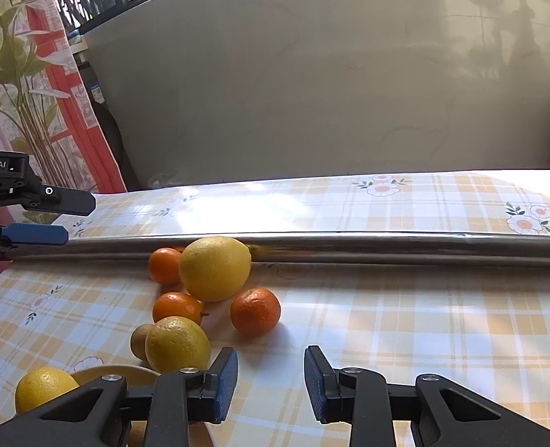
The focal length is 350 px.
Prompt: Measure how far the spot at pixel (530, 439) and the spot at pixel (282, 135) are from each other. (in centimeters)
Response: Roughly 150.3 cm

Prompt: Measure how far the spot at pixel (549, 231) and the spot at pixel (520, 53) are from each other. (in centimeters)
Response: Roughly 115.6 cm

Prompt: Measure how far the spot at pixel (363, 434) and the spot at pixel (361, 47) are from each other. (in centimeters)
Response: Roughly 137.5 cm

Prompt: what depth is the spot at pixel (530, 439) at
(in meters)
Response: Roughly 0.048 m

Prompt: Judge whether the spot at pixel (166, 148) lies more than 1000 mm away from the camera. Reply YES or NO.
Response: YES

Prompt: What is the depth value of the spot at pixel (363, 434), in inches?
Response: Roughly 2.4 in

